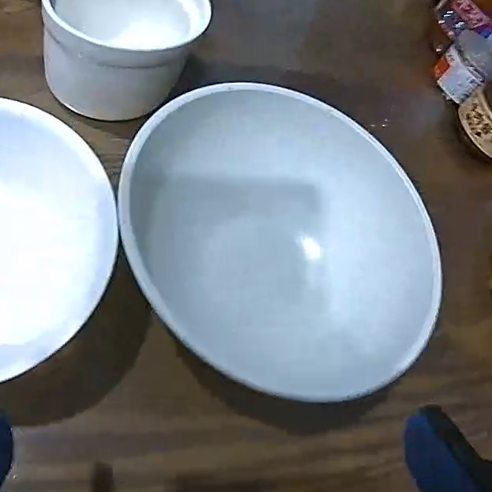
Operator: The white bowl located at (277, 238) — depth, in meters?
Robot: 0.243 m
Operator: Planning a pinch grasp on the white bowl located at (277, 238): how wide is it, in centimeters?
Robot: 14.0 cm
